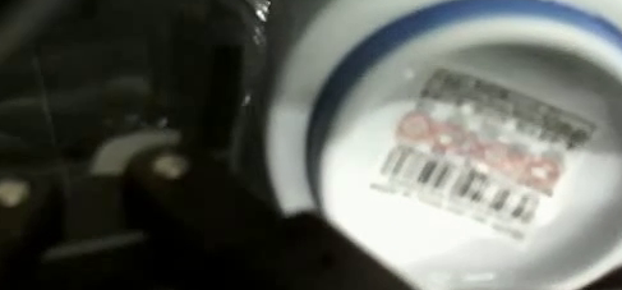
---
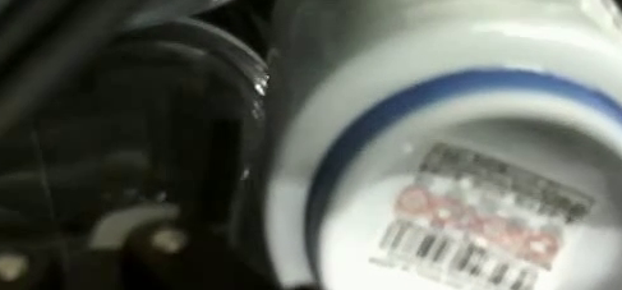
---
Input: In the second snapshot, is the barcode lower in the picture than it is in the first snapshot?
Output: Yes.
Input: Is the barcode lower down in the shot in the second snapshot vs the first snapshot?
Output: Yes.
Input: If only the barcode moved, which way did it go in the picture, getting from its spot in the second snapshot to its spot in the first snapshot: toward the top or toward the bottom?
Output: Toward the top.
